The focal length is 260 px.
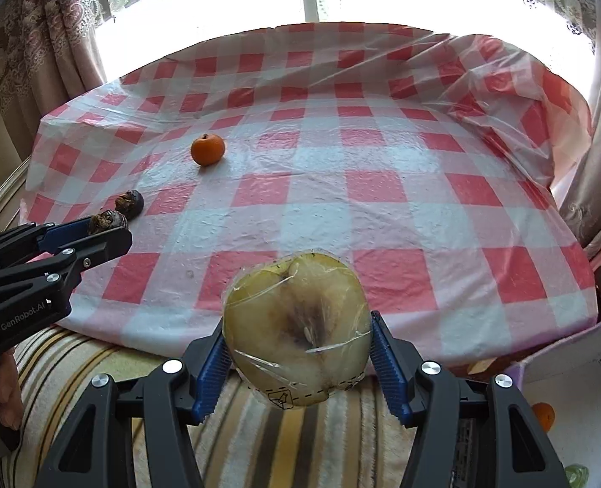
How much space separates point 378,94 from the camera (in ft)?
1.476

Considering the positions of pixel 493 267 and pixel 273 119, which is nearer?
pixel 493 267

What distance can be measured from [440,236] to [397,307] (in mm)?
79

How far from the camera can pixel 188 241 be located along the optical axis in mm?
224

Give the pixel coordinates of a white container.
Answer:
(588,399)

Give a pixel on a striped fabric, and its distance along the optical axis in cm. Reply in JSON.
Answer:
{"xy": [258, 437], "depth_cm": 10.8}

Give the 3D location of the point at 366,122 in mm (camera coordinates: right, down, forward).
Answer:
(99, -185, 356)

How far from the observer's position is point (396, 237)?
0.651 ft

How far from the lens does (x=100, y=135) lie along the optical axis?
37.5 cm

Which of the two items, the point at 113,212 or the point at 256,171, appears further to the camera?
the point at 256,171

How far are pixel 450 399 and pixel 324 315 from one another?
0.188ft

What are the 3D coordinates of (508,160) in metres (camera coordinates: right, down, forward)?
(0.288, -0.119, 0.262)

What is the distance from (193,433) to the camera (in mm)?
105

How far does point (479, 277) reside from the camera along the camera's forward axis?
0.162 m

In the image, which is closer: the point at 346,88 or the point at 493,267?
the point at 493,267

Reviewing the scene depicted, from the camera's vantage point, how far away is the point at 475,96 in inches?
11.96

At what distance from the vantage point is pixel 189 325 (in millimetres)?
164

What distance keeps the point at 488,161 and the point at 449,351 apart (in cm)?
27.1

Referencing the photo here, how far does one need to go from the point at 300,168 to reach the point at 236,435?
10.02 inches
